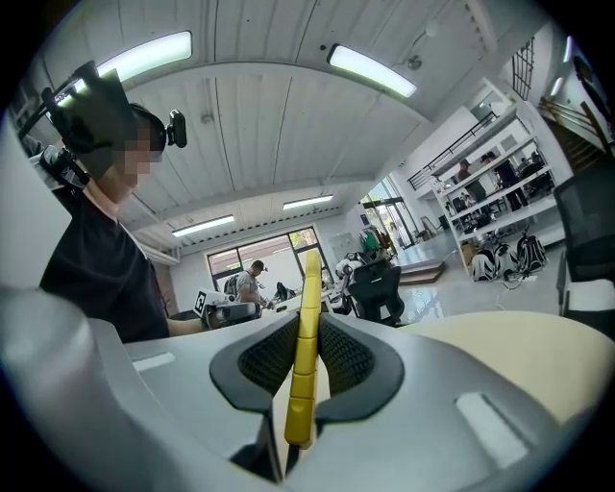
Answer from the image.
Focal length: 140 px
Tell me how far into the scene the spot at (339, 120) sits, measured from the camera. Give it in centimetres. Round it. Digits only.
166
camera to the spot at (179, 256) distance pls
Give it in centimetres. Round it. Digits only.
315
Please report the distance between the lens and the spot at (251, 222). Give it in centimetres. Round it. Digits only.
377
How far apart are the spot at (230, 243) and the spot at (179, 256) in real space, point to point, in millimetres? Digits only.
1491
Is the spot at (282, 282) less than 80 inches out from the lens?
No.
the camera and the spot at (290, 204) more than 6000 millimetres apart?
No.
